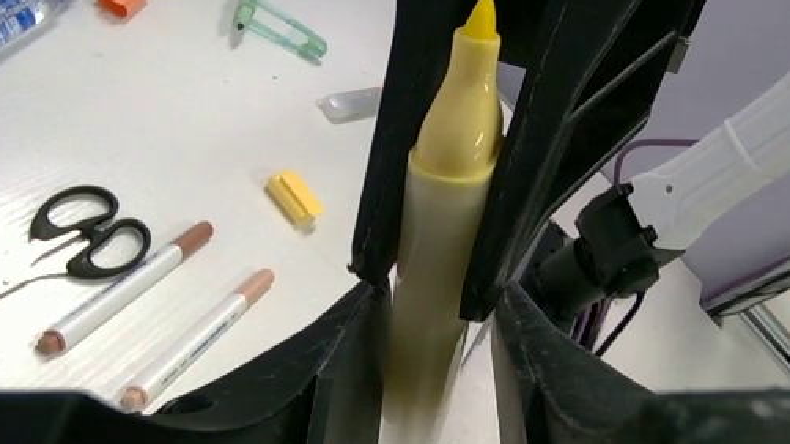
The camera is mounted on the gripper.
- quick depth q: does the yellow eraser need to go farther from the cam or closer to the cam to get to the small yellow cap near x=479, y=27?
(A) farther (B) closer
- (B)
- Toward the small yellow cap near x=479, y=27: must the yellow eraser shift left or right in the frame?
(A) right (B) left
- (A)
